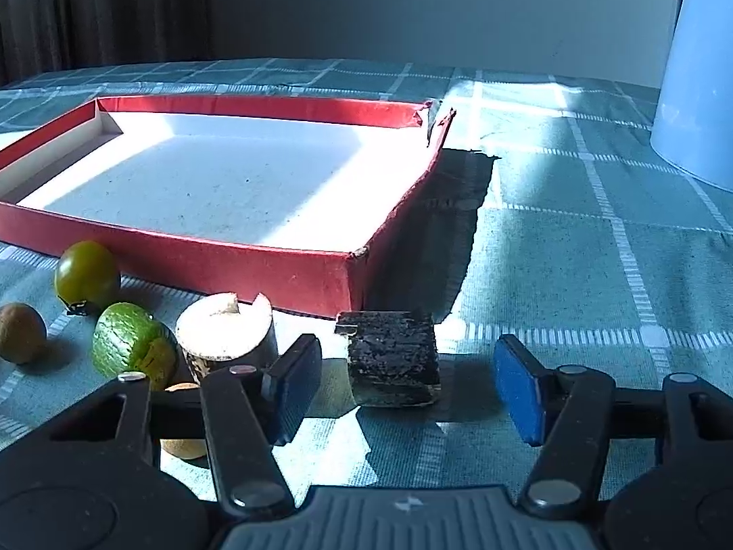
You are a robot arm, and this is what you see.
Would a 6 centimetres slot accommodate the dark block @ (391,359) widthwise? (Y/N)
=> Y
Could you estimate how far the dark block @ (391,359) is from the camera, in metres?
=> Roughly 0.159 metres
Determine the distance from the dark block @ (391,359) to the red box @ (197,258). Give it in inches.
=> Roughly 4.0 inches
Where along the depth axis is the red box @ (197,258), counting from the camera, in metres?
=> Roughly 0.208 metres
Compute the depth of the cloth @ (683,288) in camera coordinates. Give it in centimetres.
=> Roughly 23.4 centimetres
